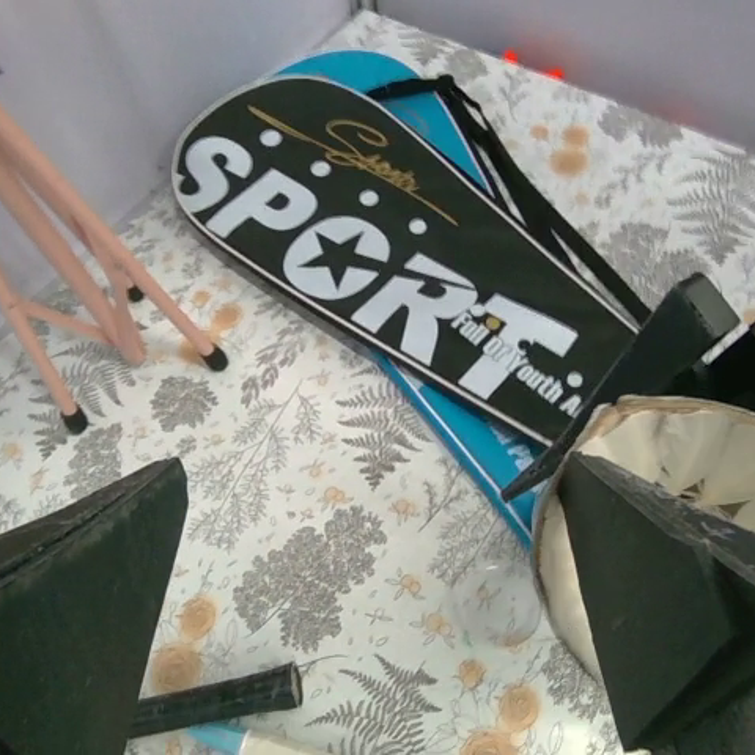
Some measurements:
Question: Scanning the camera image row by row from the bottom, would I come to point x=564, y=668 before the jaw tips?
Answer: yes

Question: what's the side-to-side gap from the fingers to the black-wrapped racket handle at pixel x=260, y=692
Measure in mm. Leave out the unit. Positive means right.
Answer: -81

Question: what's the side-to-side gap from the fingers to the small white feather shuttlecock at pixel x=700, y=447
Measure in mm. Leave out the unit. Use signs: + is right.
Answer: 70

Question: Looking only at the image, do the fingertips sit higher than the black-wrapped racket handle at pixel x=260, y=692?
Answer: yes

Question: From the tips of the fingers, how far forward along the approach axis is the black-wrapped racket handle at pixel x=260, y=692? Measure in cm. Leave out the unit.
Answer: 5.3

